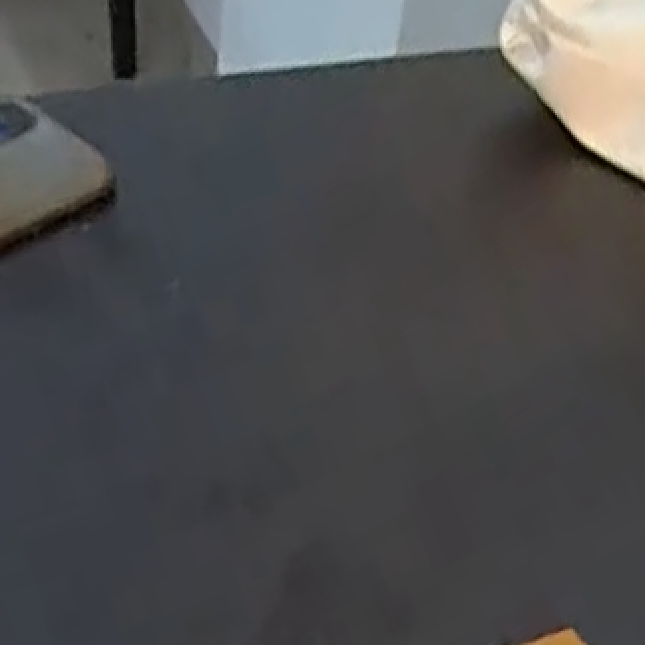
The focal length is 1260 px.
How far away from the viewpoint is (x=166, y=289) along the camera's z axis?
0.505 m

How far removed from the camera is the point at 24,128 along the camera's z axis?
1.848 ft

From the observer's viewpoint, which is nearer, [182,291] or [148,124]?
[182,291]

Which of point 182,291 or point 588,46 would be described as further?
point 588,46

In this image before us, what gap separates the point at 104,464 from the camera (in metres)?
0.474

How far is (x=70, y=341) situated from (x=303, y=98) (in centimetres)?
19.4

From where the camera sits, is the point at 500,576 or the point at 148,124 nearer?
the point at 500,576

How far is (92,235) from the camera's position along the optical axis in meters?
0.531

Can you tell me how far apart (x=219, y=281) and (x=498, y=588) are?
16.5 cm

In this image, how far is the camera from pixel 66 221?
53.3cm

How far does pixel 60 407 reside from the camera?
47.8 cm

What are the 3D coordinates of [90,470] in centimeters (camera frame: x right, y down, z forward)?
(-8.6, 5.6, 47.3)

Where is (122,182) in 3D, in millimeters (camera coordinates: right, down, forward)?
(-86, -60, 556)

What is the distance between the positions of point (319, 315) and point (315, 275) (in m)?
0.027

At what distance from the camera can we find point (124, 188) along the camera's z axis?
555mm

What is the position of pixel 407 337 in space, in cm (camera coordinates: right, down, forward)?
(3.4, 0.6, 50.0)

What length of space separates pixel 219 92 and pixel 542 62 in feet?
0.506

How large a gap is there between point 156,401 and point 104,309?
4.3 centimetres

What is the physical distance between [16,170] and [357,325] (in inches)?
6.21

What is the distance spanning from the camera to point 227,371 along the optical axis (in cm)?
49.4

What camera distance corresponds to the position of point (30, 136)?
0.559 metres
